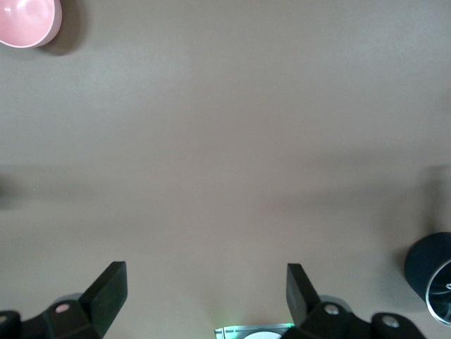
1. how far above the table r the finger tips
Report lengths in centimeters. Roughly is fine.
39 cm
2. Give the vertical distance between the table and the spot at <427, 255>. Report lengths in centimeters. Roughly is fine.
5 cm
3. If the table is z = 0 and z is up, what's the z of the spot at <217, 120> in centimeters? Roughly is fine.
0 cm
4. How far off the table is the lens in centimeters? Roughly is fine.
53 cm
